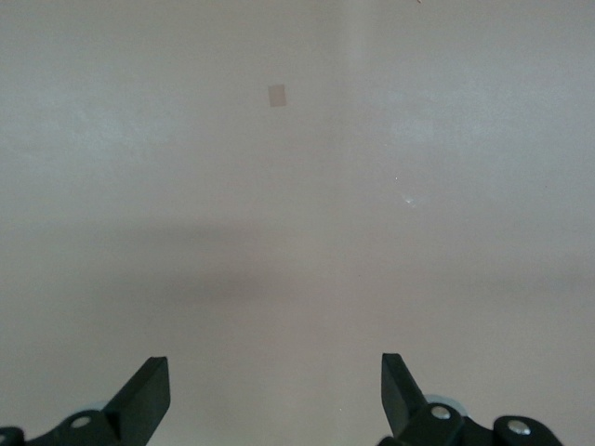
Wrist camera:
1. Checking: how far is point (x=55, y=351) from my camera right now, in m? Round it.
Looks like 0.60 meters.
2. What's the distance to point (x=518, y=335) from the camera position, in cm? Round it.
About 56 centimeters.
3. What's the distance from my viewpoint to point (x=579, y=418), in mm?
About 576 millimeters from the camera.
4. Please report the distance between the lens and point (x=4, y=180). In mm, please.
I'd estimate 556 millimeters.
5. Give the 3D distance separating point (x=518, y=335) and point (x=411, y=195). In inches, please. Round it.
I get 11 inches.
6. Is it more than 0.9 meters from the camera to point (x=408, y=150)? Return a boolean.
false
